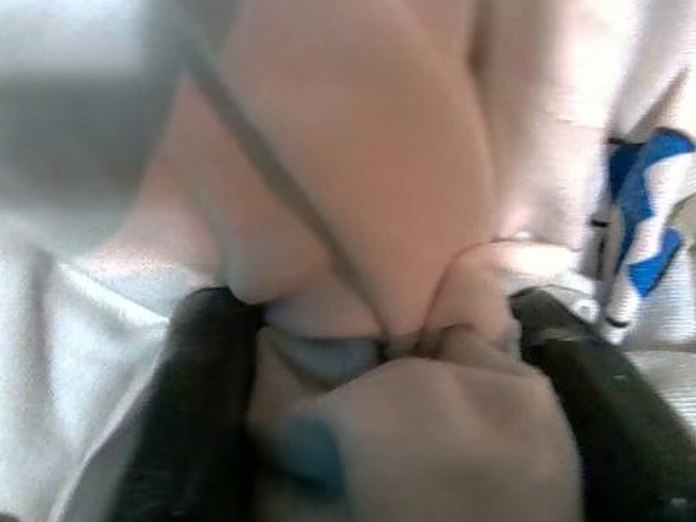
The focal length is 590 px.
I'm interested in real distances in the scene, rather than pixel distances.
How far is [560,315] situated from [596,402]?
16 millimetres

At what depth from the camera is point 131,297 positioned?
89 mm

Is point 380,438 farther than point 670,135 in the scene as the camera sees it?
No

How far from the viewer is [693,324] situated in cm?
10.2

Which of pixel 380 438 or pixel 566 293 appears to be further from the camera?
pixel 566 293

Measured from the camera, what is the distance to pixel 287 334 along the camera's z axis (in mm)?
78

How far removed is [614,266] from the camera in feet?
0.304

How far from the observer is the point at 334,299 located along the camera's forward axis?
0.077m

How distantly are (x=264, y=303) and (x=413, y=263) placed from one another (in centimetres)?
2.1

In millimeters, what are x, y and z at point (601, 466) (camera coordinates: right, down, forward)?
(26, 21, 60)

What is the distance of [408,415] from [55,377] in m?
0.062

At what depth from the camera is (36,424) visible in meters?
0.092

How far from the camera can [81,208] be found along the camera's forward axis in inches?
3.27

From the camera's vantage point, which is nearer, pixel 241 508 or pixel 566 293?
pixel 241 508

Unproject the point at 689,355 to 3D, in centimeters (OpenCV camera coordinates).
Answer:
(5.7, 1.6, 9.9)

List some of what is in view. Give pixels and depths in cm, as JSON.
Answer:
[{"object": "white cloth", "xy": [398, 424], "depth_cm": 6.2}]

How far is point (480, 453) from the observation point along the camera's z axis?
0.060m
